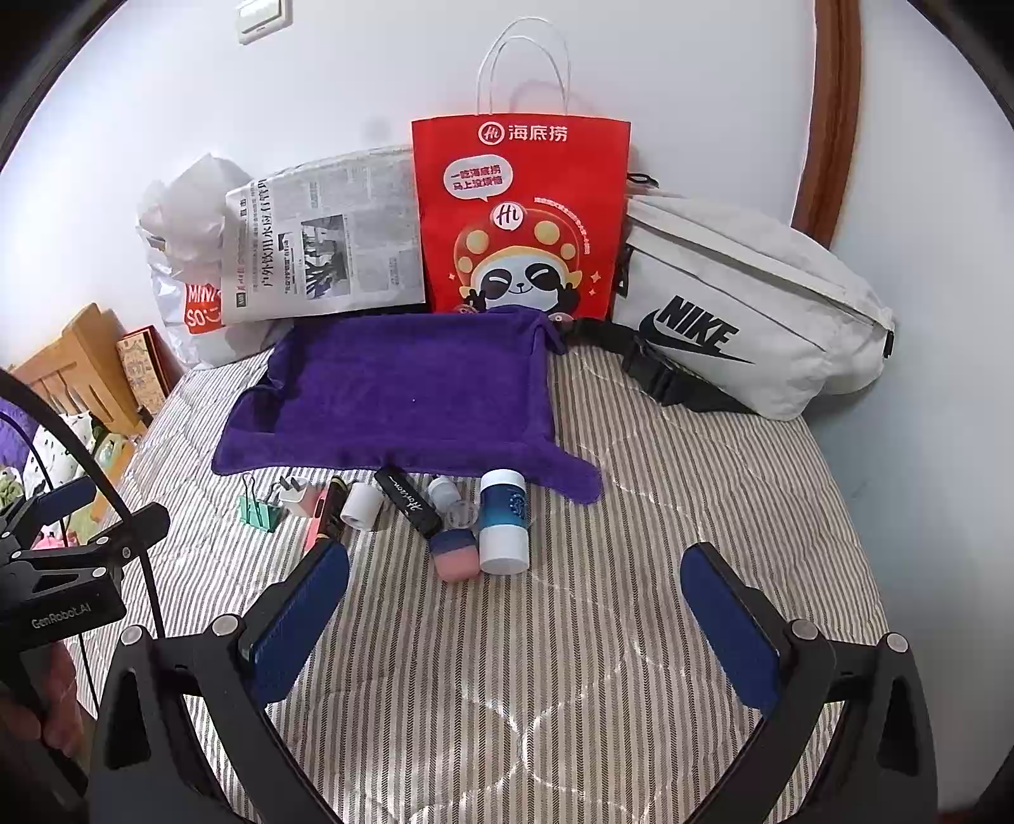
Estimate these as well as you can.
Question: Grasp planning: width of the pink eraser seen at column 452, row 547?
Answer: 3.4 cm

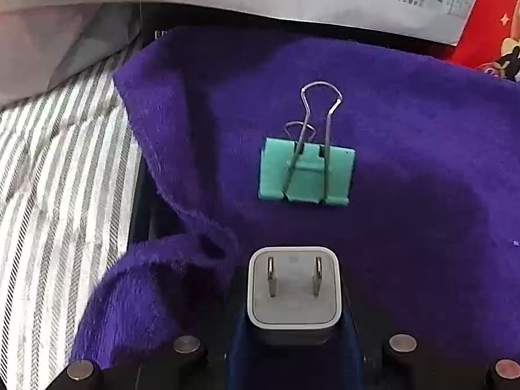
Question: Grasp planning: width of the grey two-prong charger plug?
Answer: 2.6 cm

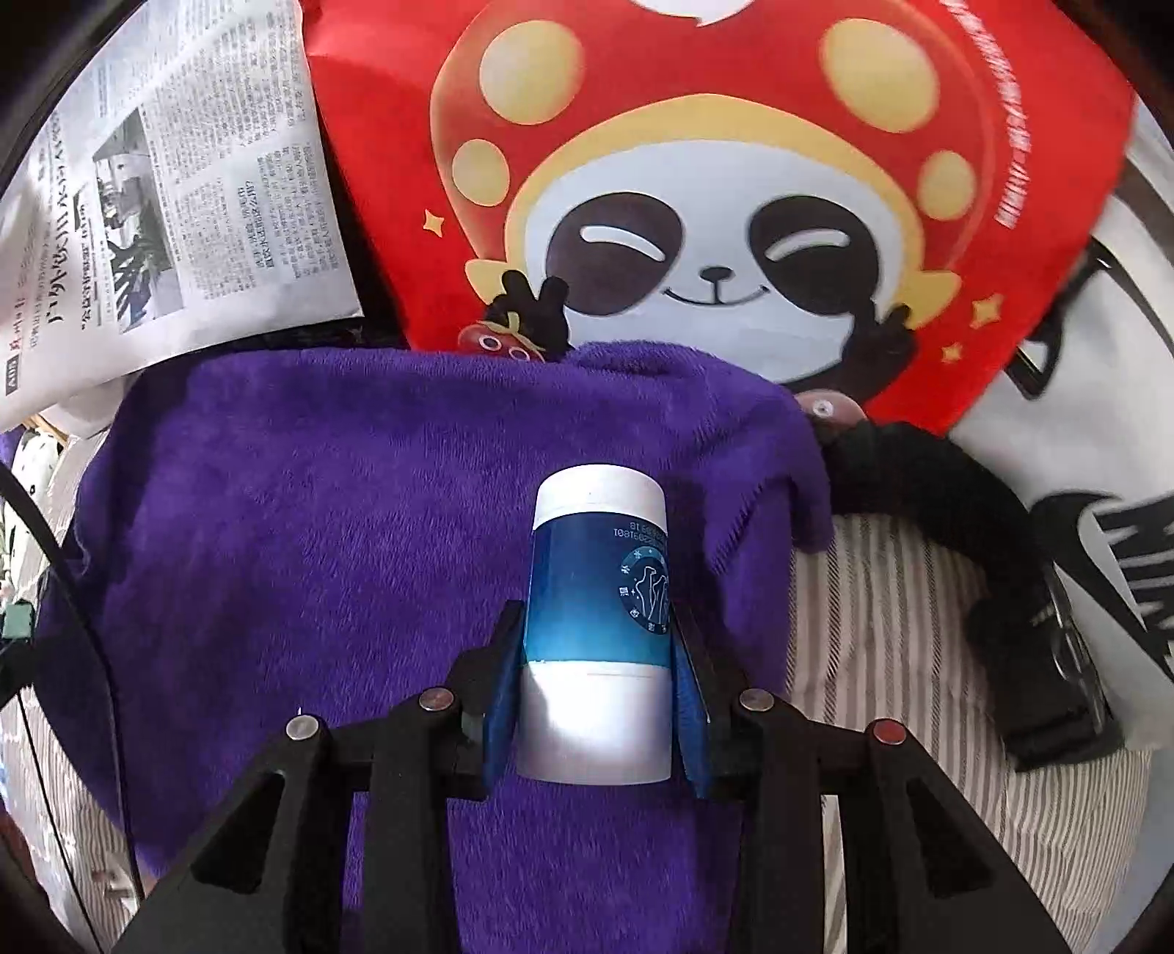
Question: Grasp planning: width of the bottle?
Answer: 3.2 cm

